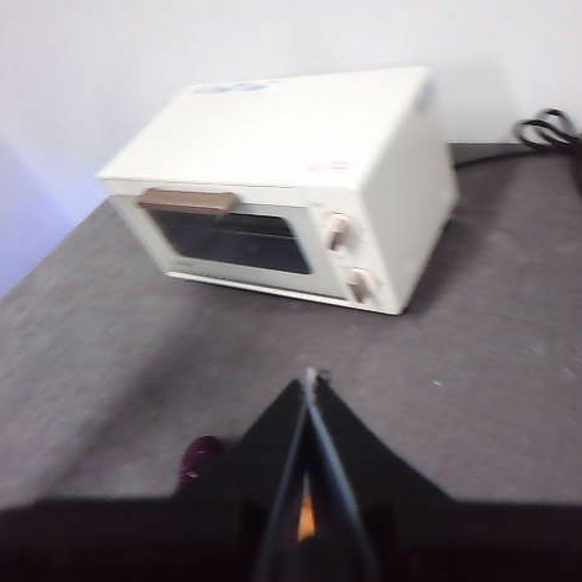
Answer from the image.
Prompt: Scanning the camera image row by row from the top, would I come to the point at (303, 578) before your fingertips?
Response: no

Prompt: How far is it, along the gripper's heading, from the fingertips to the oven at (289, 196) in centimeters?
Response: 41.3

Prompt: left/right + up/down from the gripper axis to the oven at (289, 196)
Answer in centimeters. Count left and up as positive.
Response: +1.9, -4.1

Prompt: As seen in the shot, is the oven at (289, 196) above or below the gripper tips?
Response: above

